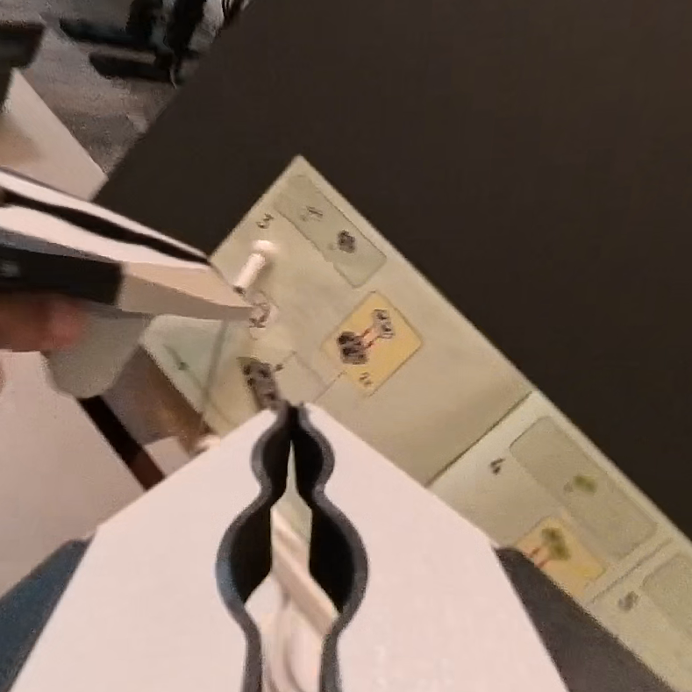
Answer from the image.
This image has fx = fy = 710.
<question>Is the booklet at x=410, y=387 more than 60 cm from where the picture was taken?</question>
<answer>no</answer>
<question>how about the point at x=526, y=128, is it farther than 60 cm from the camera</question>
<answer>no</answer>
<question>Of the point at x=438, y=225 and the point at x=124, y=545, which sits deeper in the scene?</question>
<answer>the point at x=438, y=225</answer>
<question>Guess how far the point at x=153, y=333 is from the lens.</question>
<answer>30.9 cm</answer>
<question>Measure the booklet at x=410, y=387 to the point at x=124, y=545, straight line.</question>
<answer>19.2 cm</answer>
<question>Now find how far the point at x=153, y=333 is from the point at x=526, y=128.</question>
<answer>16.8 cm</answer>
